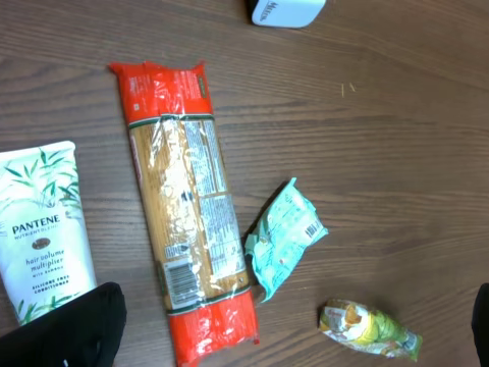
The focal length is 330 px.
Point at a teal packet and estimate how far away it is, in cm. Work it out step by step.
Location: (288, 230)
Edges: (259, 221), (300, 258)
Size in the image = sqrt((300 - 259)^2 + (258 - 221)^2) = 55 px
True size: about 6.4 cm
Depth = focal length * true size / size in the image = 330 * 6.4 / 55 = 38.4 cm
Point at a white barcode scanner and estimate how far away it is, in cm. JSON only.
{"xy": [297, 14], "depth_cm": 41.1}
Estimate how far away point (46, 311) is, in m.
0.26
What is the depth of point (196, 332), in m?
0.31
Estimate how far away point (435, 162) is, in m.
0.55
